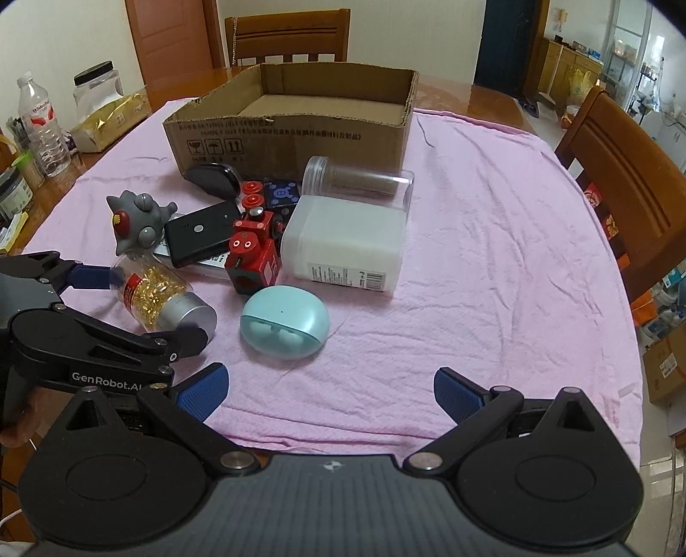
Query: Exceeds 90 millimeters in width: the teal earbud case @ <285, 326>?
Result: No.
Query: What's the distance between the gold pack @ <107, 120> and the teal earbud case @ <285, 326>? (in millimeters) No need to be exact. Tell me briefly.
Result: I get 519 millimeters.
